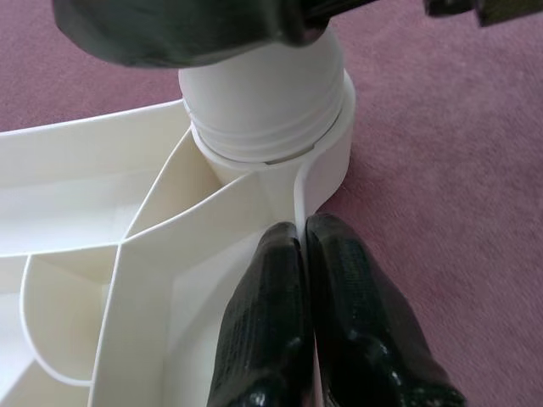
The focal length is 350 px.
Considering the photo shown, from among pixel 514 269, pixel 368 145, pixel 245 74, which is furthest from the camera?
pixel 368 145

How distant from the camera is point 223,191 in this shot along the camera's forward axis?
119 mm

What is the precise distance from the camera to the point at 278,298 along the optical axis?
0.063 meters

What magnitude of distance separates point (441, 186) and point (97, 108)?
19.2 centimetres

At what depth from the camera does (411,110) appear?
160 millimetres

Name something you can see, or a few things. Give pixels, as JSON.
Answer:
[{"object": "corner socket", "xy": [327, 161]}]

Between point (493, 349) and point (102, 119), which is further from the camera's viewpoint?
point (102, 119)

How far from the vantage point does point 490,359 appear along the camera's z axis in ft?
0.351

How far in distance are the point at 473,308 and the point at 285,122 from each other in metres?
0.087

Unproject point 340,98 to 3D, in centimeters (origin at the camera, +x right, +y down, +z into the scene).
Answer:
(2.0, -3.1, 10.8)

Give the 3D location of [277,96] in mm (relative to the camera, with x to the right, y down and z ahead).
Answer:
(1, -28, 94)

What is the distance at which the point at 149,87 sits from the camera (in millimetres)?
201

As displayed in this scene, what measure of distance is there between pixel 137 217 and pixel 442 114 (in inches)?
5.38

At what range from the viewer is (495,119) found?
5.81 inches

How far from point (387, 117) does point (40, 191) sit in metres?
0.192

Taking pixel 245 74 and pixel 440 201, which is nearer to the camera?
pixel 245 74

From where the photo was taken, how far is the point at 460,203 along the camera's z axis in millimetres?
133

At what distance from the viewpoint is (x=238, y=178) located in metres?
0.118
